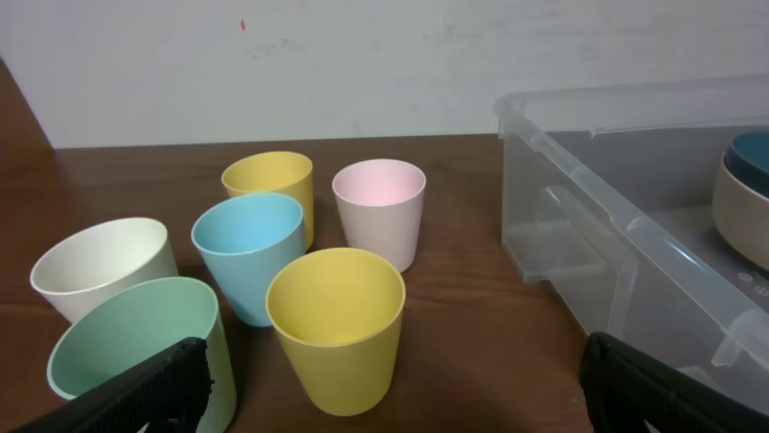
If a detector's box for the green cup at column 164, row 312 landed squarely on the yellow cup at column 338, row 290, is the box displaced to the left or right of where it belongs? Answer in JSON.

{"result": "right"}

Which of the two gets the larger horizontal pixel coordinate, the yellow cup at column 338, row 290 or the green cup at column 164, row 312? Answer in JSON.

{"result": "the yellow cup"}

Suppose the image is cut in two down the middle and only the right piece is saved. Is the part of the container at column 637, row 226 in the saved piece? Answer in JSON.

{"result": "yes"}

